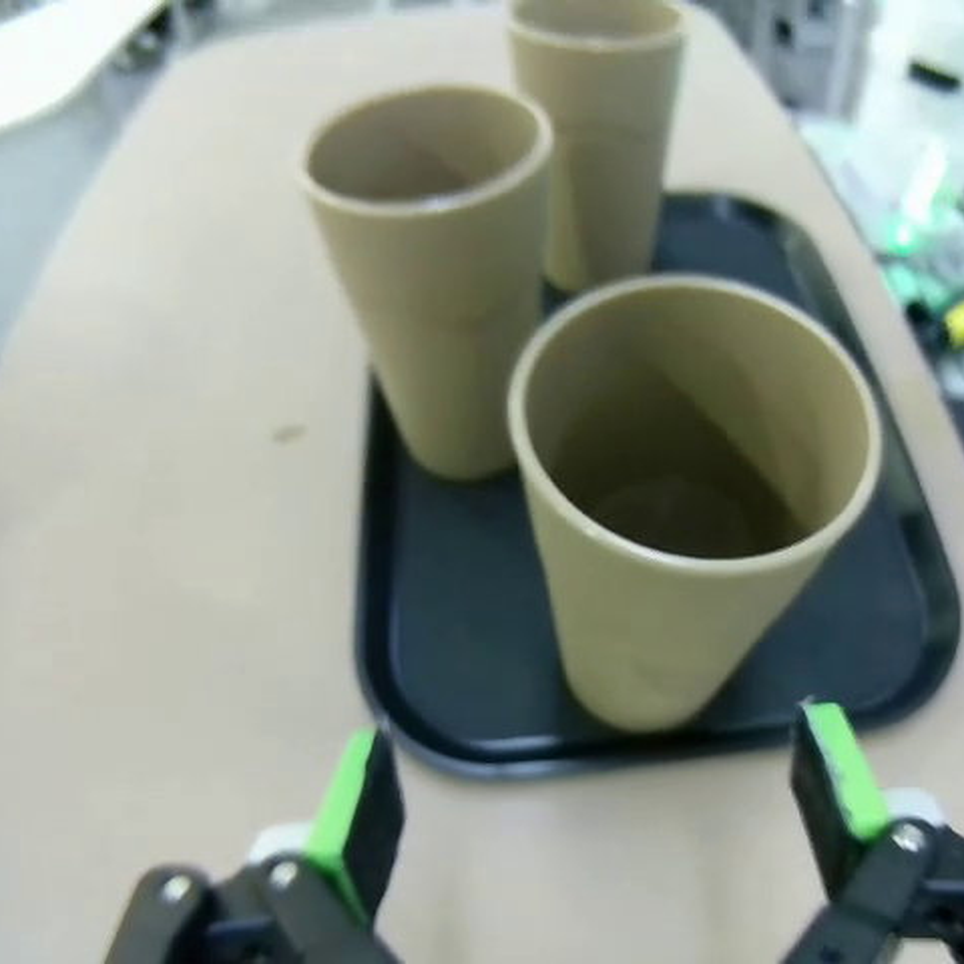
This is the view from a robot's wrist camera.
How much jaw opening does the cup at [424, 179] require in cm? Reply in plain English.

Width-wise, the cup at [424, 179] comes in at 7.2 cm.

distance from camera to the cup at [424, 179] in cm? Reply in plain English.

The estimated depth of the cup at [424, 179] from the camera is 27.8 cm.

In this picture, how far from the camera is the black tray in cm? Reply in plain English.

The camera is separated from the black tray by 30.1 cm.

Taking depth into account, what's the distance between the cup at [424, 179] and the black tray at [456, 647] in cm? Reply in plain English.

The distance from the cup at [424, 179] to the black tray at [456, 647] is 19.3 cm.

